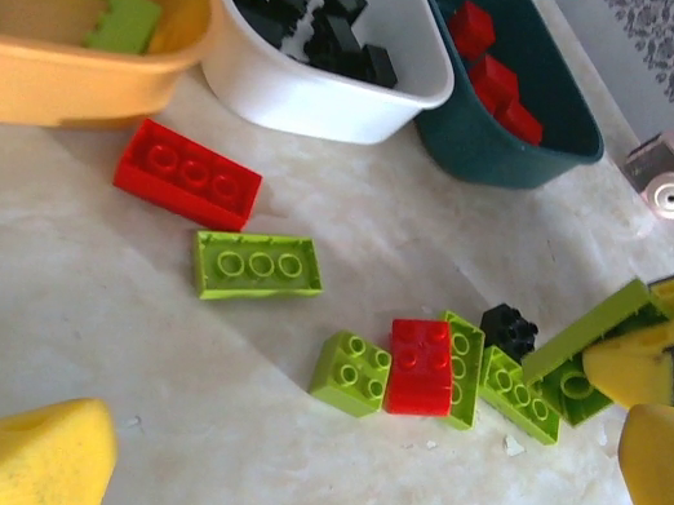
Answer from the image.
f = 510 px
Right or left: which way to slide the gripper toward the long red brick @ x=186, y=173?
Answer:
left
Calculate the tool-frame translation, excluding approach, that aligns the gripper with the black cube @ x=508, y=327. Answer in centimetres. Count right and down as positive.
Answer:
9.0, 11.8
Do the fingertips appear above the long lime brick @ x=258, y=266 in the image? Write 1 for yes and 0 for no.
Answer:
0
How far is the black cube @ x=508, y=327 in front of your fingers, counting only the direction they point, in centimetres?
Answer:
19.9
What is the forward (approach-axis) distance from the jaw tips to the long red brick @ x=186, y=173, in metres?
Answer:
0.168
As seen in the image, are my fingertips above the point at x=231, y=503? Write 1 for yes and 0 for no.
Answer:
1
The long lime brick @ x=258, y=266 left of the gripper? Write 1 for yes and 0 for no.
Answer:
1
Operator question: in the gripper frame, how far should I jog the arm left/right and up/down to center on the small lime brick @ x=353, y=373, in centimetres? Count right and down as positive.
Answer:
-0.7, 9.2
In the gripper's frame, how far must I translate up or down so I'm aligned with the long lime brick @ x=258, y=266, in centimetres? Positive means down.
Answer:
5.2
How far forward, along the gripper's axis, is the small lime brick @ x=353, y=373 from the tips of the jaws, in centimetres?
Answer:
12.3
